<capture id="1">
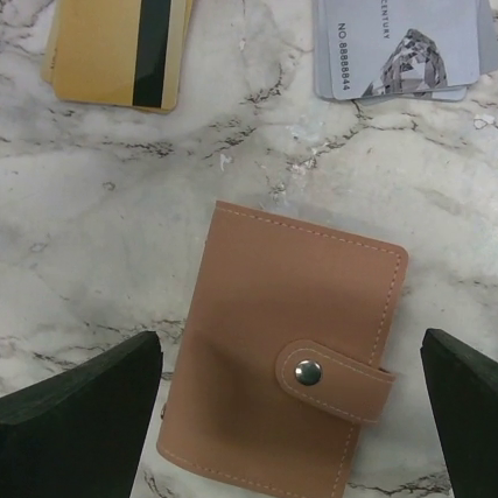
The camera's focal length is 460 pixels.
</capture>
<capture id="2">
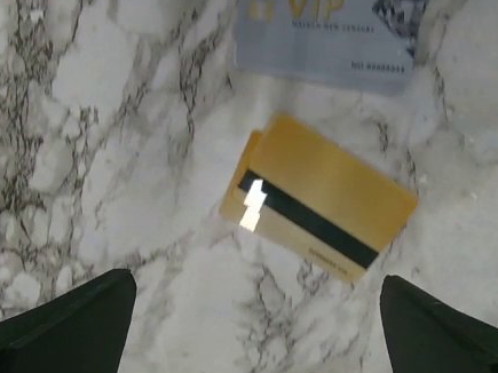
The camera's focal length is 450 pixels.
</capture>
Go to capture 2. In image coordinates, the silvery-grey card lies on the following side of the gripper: right.
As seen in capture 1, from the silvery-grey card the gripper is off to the left.
